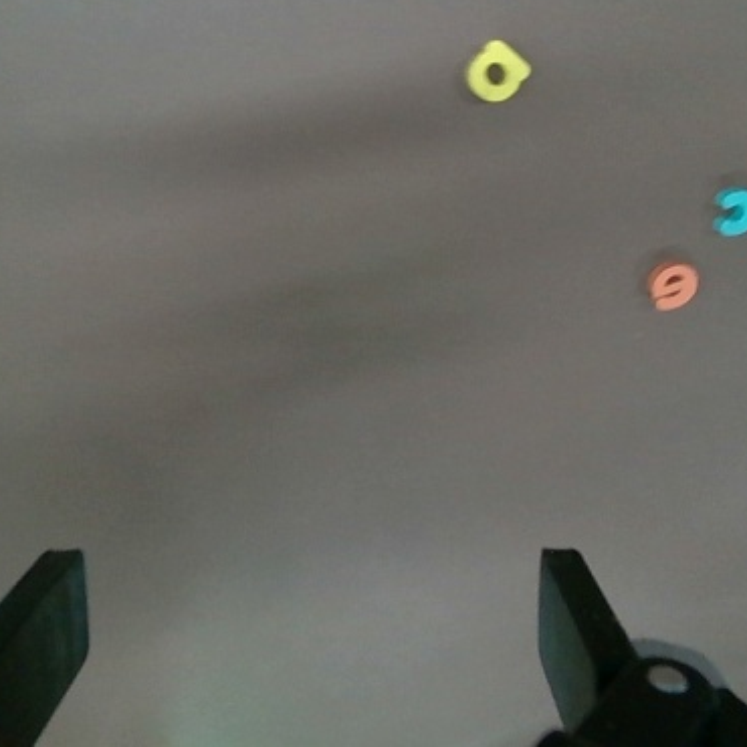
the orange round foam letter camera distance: 0.427m
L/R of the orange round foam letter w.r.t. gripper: right
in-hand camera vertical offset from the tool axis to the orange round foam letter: 0.033m up
